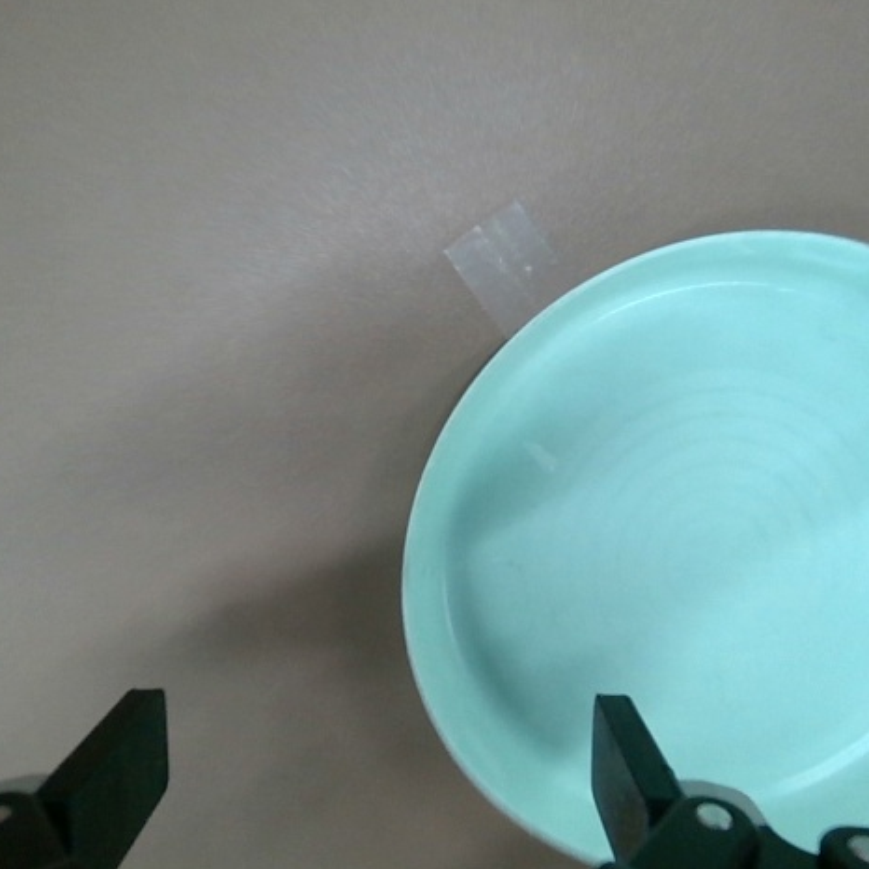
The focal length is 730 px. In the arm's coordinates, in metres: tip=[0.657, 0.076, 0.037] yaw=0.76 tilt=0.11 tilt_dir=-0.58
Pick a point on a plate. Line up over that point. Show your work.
Plate: pixel (717, 498)
Going straight down, the gripper lands at: (387, 629)
Error right in the image: about 0.091 m
Error up in the image: about 0.038 m
Image right, in the arm's axes = (cos(yaw), sin(yaw)) = (cos(0.76), sin(0.76)) = (0.725, 0.689)
Image up, in the arm's axes = (-sin(yaw), cos(yaw)) = (-0.689, 0.725)
Move = error right * image right + error up * image up = 0.091 * (0.725, 0.689) + 0.038 * (-0.689, 0.725) = (0.040, 0.090) m
New position = tip + move = (0.657, 0.076) + (0.040, 0.090) = (0.697, 0.166) m
Length of the move = sqrt(0.040^2 + 0.090^2) = 0.098 m
Lined up to begin with (within 0.02 m)? 0.098 >= 0.02, so no
